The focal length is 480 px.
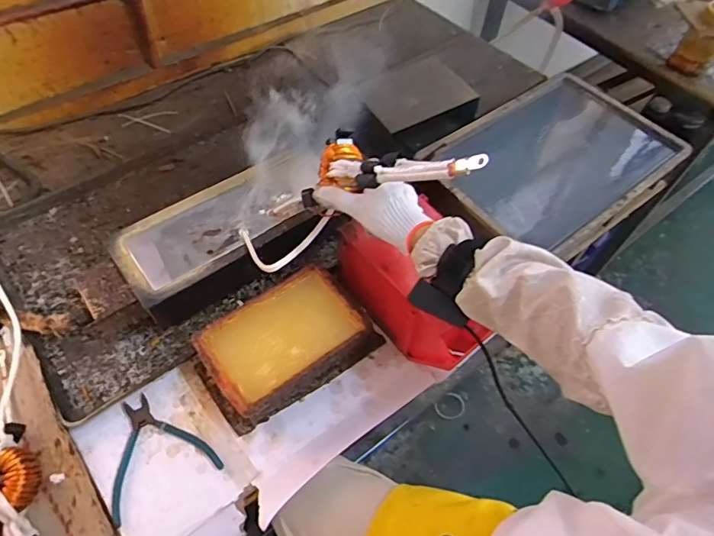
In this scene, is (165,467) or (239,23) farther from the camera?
(239,23)

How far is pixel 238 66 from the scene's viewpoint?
43.14 inches

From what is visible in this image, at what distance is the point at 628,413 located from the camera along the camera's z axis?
32.6cm

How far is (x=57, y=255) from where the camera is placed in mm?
761

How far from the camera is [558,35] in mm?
1398

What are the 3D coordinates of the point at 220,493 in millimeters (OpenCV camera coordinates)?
(-162, 268, 572)

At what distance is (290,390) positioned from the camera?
0.603 metres

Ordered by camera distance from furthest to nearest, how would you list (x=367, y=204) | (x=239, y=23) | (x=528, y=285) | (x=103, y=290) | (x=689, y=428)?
1. (x=239, y=23)
2. (x=103, y=290)
3. (x=367, y=204)
4. (x=528, y=285)
5. (x=689, y=428)

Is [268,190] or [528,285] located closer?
[528,285]

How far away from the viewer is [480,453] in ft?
4.808

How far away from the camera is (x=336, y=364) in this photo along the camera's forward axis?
0.647 m

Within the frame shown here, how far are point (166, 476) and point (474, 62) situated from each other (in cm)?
105.6

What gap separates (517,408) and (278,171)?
1.122 metres

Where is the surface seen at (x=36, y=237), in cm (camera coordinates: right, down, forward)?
(-51.9, -5.0, 77.7)

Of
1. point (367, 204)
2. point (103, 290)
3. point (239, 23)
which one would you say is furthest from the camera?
point (239, 23)

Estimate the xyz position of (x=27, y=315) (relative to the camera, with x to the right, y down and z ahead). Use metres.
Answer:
(-0.450, 0.065, 0.656)

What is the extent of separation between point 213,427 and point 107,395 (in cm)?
15.1

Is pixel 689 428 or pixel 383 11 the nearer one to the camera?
pixel 689 428

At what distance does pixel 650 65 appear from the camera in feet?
4.248

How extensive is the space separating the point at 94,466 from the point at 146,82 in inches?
30.80

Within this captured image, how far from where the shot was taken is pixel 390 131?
0.879 metres

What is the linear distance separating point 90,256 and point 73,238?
0.052 metres

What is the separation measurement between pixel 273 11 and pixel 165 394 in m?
0.919
